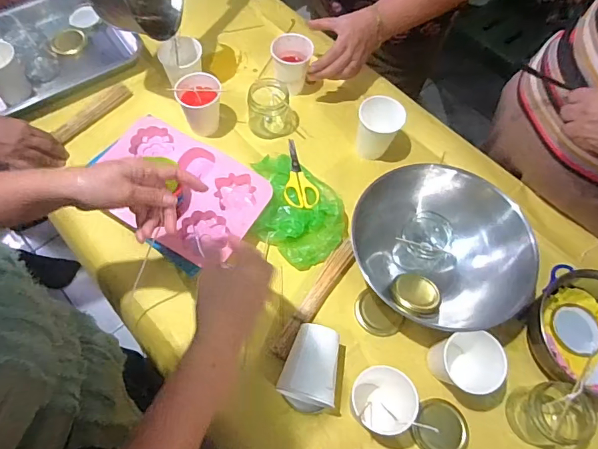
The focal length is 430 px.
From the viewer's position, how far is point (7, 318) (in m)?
0.281

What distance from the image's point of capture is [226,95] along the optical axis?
30.71 inches

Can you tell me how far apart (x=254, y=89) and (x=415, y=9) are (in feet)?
0.941

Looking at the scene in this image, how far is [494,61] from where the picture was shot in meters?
1.297

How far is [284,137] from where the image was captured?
29.52 inches

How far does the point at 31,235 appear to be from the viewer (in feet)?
4.077

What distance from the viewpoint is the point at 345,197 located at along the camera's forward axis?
2.262 feet

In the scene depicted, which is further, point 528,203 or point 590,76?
point 528,203

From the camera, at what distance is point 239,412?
21.93 inches

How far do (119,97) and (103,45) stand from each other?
12.9cm

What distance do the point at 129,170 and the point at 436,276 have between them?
1.549ft

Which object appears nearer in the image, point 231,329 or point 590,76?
point 231,329

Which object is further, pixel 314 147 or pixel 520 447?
pixel 314 147

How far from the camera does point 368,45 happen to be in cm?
72.6

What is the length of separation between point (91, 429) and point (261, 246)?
32.8cm

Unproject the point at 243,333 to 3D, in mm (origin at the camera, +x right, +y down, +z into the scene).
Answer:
(-53, 102, 404)

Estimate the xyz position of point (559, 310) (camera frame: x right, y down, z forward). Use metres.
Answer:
(0.366, 0.121, 0.637)

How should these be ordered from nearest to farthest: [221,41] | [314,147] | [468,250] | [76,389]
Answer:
1. [76,389]
2. [468,250]
3. [314,147]
4. [221,41]

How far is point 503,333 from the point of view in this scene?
619mm

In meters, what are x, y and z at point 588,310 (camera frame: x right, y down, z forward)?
(0.397, 0.118, 0.625)

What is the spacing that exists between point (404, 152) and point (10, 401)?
64.9 centimetres

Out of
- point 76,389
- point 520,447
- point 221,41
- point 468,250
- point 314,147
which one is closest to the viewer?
point 76,389

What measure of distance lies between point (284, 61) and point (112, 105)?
0.310 meters
